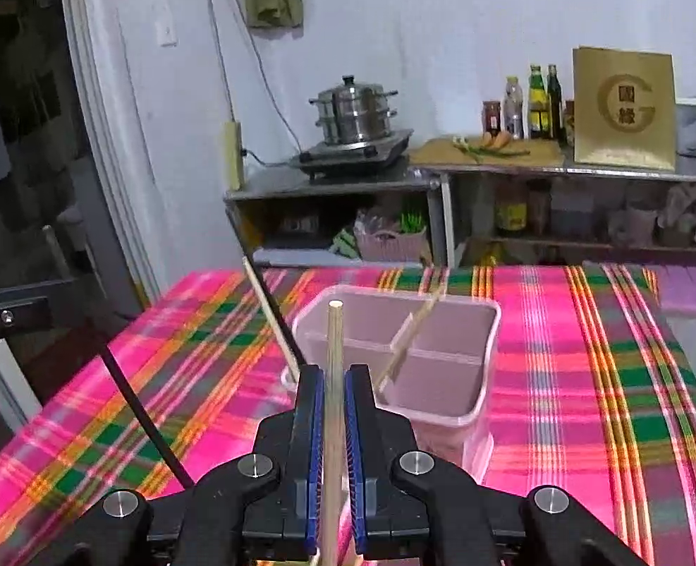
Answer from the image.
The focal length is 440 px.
The surface at (278, 123) and the surface at (465, 156) sit about 83 cm from each other.
Seen from the camera, of the surface at (278, 123) and the surface at (28, 188) the further one is the surface at (28, 188).
The surface at (209, 181) is at a depth of 135 cm.
The vector from the surface at (235, 224) to the surface at (28, 188) has a length of 203 cm.
Checking the surface at (465, 156) against the surface at (235, 224), the farther from the camera turns out to be the surface at (235, 224).
Along the camera's viewing axis, the surface at (604, 377) is 38 cm out.
The surface at (281, 92) sits 168 cm from the camera.
